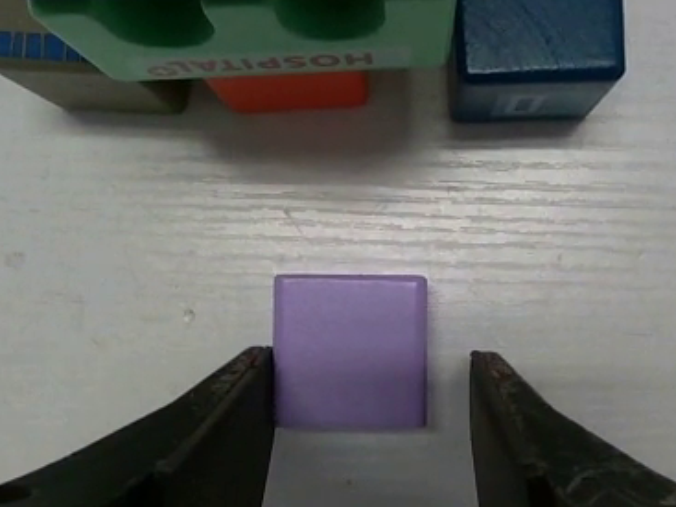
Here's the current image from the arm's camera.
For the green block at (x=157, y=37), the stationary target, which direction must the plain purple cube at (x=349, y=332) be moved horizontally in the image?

left

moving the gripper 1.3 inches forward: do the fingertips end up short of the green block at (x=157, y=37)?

no

